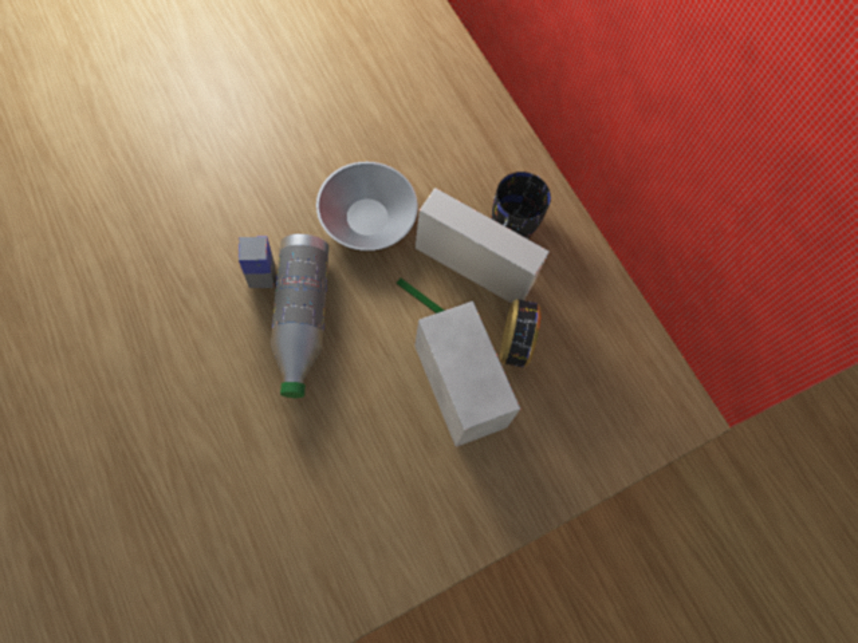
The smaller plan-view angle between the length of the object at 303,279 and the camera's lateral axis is 89°.
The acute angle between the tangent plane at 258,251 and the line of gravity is 90°.
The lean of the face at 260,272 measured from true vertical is 0°.
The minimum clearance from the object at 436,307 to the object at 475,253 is 2.0 in.
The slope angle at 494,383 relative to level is 0°.
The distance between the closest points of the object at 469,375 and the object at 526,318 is 0.8 in.
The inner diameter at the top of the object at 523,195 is 2.8 in.
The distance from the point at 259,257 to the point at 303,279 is 2.4 in.
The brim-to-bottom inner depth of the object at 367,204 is 1.3 in.
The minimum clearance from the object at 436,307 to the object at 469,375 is 0.8 in.
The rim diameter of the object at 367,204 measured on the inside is 5.2 in.
